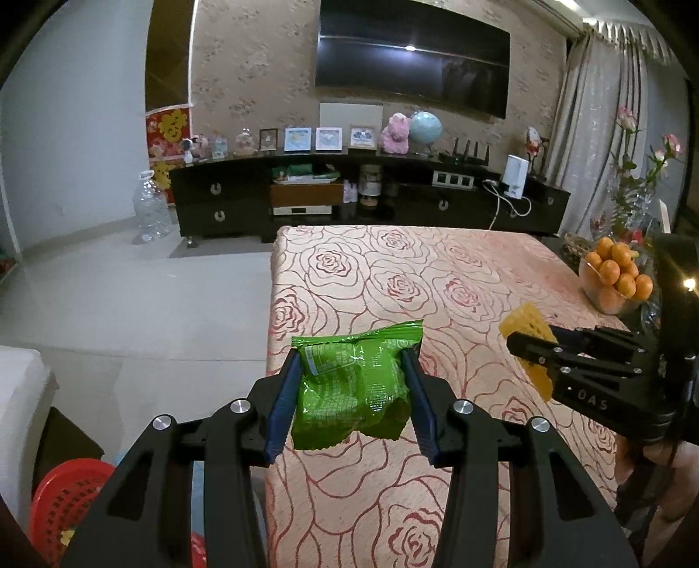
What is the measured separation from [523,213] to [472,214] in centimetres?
37.6

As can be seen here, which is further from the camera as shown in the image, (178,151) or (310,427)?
(178,151)

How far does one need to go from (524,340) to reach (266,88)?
1692 millimetres

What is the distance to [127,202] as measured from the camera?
4.563 ft

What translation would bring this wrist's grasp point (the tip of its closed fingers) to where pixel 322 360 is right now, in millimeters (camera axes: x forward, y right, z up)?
(-20, -11, 6)

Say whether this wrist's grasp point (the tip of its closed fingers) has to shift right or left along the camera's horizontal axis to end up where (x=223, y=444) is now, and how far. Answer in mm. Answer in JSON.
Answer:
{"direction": "left", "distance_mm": 33}

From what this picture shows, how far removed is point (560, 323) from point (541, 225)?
1458 mm

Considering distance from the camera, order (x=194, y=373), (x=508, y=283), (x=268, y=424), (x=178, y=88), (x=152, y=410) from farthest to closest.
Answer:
(x=178, y=88)
(x=194, y=373)
(x=152, y=410)
(x=508, y=283)
(x=268, y=424)

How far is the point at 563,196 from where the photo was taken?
1.305m

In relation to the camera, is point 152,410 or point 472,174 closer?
point 152,410

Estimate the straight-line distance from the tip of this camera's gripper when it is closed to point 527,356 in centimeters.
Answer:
13.3

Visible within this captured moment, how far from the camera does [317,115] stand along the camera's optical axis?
4.394ft

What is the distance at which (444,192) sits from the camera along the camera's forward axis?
1.220 metres

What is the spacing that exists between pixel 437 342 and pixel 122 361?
966mm

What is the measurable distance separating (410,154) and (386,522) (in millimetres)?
1428

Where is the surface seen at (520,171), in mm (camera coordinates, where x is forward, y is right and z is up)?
(1174, 943, 661)

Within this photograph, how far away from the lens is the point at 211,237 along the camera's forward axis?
1337 millimetres

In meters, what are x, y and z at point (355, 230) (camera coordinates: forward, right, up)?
(0.542, 0.013, 0.123)

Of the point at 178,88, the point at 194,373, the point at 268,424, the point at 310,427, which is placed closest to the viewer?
the point at 268,424

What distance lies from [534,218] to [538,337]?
1.629 meters

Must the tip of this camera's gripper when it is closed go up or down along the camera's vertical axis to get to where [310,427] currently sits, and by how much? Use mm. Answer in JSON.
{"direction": "down", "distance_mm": 19}

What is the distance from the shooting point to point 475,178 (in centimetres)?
122.6

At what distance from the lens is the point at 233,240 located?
132.1 cm

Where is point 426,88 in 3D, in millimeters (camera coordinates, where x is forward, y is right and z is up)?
(1203, 445, 1181)

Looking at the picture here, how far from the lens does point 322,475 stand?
7.08 inches

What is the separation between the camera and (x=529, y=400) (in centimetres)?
23.6

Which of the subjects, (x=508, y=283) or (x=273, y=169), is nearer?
(x=508, y=283)
